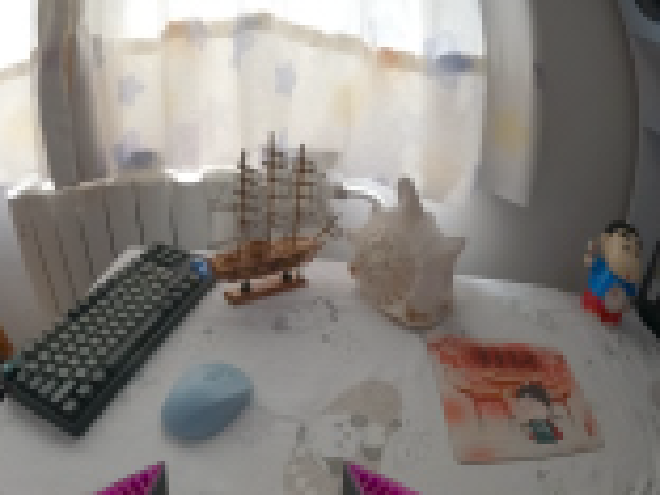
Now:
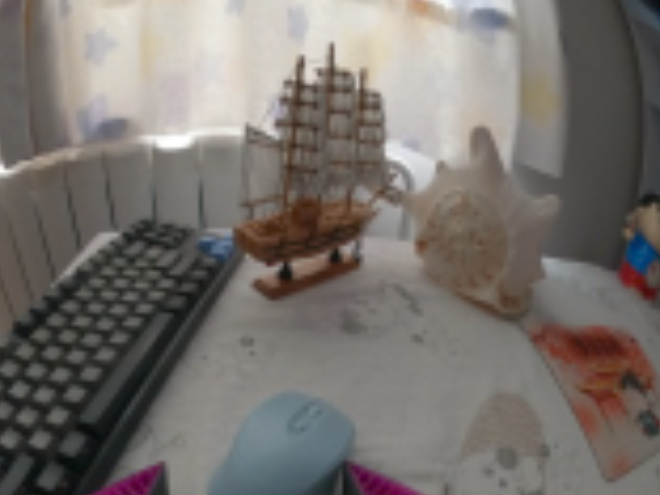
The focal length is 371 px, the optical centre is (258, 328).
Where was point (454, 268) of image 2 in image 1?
[375, 289]
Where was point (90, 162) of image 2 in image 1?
[123, 188]
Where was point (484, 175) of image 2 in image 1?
[403, 217]
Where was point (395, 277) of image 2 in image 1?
[330, 293]
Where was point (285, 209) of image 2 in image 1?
[240, 247]
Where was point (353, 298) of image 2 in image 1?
[290, 307]
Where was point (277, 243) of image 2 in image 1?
[231, 270]
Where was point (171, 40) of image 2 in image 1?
[184, 93]
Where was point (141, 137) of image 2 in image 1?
[164, 169]
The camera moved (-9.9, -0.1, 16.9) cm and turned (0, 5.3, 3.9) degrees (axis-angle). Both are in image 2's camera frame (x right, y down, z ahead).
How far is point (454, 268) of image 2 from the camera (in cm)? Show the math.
Same point in image 1: (375, 289)
Lens distortion: too large to triangulate
Estimated depth: about 36.3 cm
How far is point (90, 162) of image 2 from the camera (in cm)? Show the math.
Same point in image 1: (123, 188)
Lens distortion: too large to triangulate
Estimated depth: about 55.8 cm
